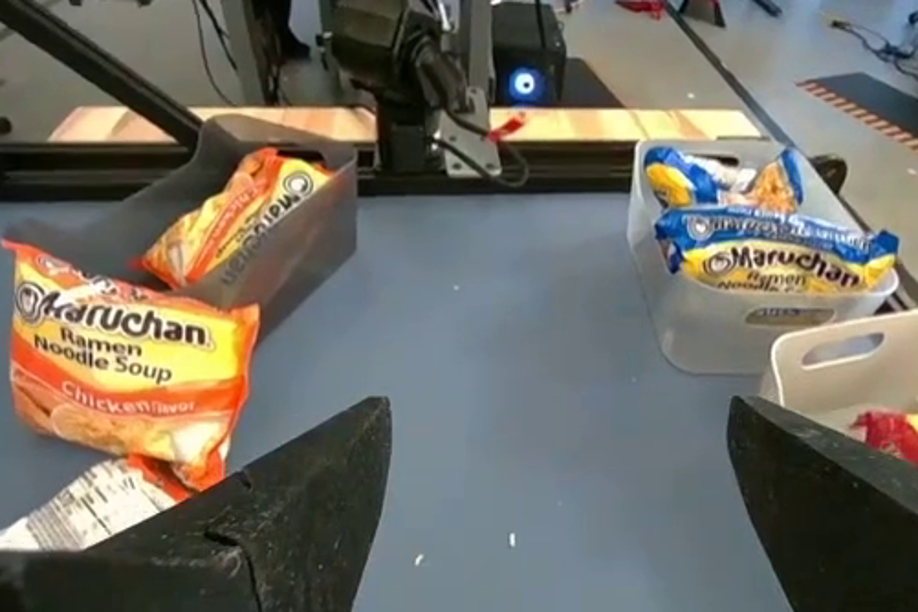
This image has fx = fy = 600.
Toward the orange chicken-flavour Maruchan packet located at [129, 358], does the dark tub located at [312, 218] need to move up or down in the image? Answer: down
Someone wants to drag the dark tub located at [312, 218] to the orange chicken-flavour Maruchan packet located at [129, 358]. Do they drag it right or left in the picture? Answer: left
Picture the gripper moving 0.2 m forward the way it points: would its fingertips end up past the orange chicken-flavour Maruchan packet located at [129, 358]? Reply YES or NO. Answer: YES
